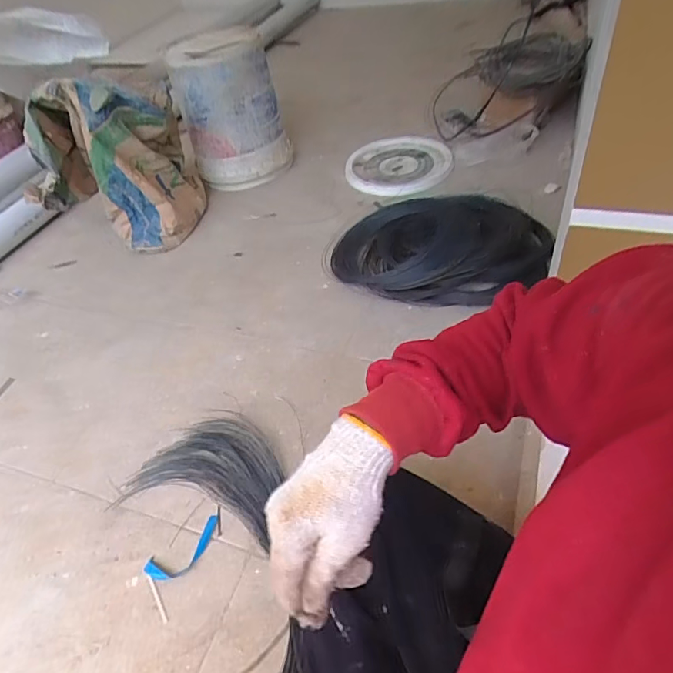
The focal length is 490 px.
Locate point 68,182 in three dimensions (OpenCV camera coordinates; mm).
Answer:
(-644, -372, 1172)

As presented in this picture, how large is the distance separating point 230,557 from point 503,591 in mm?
488

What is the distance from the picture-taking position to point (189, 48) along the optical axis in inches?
40.92

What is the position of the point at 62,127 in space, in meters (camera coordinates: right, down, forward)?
(-0.592, -0.452, 1.052)

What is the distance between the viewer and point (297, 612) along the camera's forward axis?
1.117ft

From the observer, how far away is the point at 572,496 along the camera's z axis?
0.943ft

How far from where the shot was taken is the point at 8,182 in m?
1.342

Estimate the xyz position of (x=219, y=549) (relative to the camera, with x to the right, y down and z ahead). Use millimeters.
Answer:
(-172, 314, 718)

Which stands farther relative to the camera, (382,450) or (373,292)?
(373,292)

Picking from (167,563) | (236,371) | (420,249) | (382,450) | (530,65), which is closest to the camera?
(382,450)

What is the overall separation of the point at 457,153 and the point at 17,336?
121.1cm

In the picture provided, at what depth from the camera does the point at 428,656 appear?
0.457m

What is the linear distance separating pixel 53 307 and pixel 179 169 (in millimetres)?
438

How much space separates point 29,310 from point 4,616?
655 millimetres

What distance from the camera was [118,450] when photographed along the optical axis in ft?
2.797

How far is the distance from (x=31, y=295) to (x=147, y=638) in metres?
0.832

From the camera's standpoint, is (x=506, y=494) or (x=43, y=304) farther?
(x=43, y=304)

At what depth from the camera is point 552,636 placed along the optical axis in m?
0.253

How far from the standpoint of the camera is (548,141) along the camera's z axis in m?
1.617

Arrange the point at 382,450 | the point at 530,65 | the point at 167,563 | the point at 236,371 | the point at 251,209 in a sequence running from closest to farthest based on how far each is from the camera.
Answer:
the point at 382,450, the point at 167,563, the point at 236,371, the point at 251,209, the point at 530,65

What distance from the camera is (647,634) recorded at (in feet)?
0.626

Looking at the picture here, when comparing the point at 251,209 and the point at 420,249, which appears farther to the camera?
the point at 251,209

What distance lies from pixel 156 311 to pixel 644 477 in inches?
37.69
